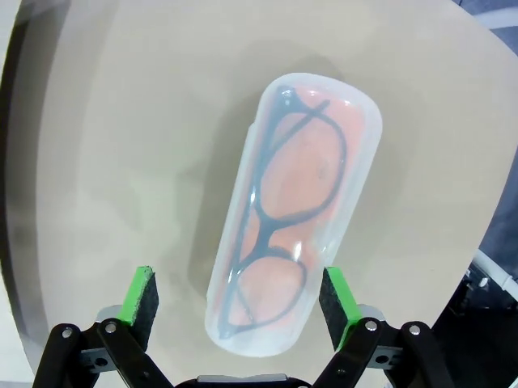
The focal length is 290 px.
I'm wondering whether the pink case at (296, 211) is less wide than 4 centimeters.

no

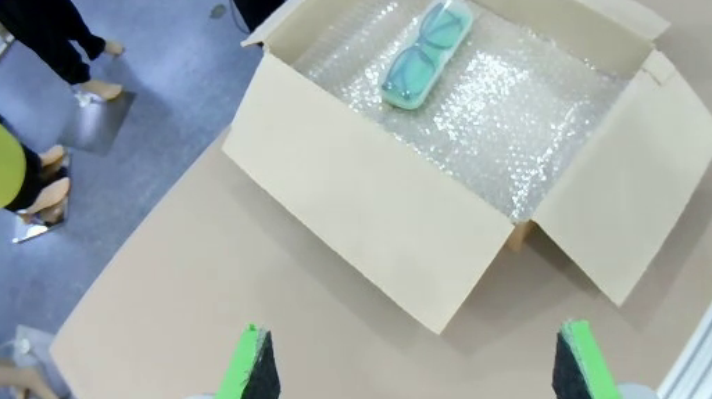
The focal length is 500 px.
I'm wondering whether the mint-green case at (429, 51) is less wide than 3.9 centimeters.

no

